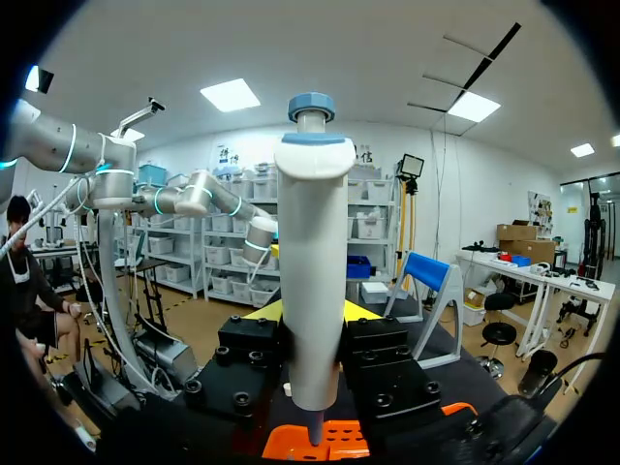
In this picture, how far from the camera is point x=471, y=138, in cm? Relative to the camera, point x=471, y=138 sits at a depth of 246.2 centimeters.
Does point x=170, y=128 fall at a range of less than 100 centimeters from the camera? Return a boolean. false
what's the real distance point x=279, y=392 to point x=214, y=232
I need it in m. The distance from point x=279, y=392 to point x=214, y=232 is 2.386 meters.
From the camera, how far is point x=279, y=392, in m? The estimated depth of point x=279, y=392 from the camera is 0.321 meters.
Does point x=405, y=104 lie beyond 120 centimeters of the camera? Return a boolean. true
